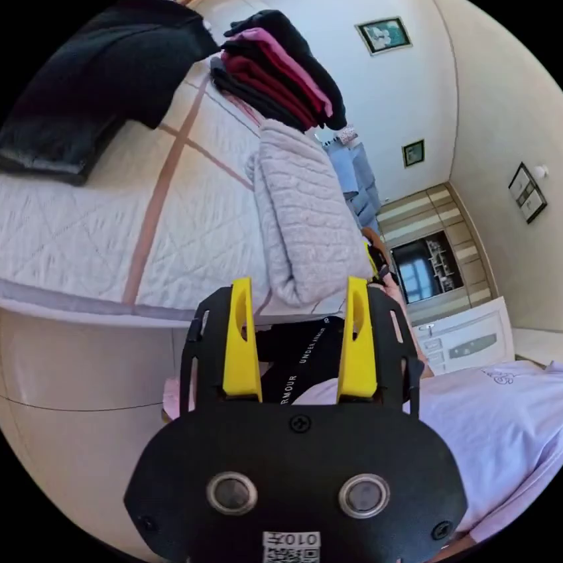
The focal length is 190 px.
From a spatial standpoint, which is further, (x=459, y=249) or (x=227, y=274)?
(x=459, y=249)

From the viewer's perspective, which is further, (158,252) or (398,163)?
(398,163)

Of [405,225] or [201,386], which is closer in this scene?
[201,386]

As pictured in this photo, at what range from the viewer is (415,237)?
3.380 meters

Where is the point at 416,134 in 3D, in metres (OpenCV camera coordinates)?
(2.178, -2.435, 1.950)

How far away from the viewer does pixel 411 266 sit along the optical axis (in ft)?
11.316

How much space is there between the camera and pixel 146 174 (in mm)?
137

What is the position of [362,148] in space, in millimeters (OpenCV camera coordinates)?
(1200, -2021, 2221)

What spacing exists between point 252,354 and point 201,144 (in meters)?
0.278

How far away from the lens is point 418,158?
8.000 feet

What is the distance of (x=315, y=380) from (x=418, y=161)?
4156 mm

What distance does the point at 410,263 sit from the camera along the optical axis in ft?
11.390

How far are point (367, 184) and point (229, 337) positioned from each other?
355.8cm

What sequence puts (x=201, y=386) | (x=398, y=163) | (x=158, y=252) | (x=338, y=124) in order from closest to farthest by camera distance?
(x=201, y=386)
(x=158, y=252)
(x=338, y=124)
(x=398, y=163)

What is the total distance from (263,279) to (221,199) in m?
0.118

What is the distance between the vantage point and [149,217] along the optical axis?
0.453 feet

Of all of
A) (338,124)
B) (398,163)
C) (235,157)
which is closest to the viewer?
(235,157)

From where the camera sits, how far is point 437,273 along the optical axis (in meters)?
3.086

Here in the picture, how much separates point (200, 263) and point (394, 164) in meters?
3.932

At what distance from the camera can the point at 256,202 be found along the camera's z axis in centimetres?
27.6

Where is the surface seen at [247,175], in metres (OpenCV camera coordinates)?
(-0.059, -0.175, 0.276)

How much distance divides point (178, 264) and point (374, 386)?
175 mm

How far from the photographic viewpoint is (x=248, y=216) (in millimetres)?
255
